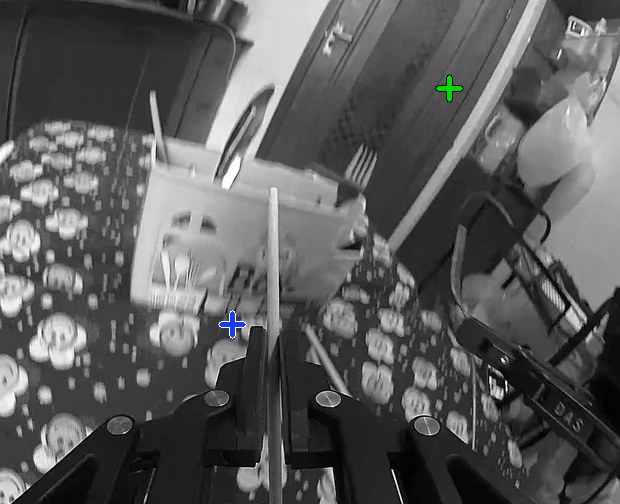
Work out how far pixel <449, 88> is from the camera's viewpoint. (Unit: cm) The depth of pixel <449, 88> is 130.3 centimeters.
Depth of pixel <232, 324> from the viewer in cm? The distance from the camera to pixel <232, 324> is 24.1 centimeters.
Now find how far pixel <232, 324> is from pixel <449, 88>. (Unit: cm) The segment joining pixel <449, 88> and pixel <232, 324> has a length of 156.8 centimeters.
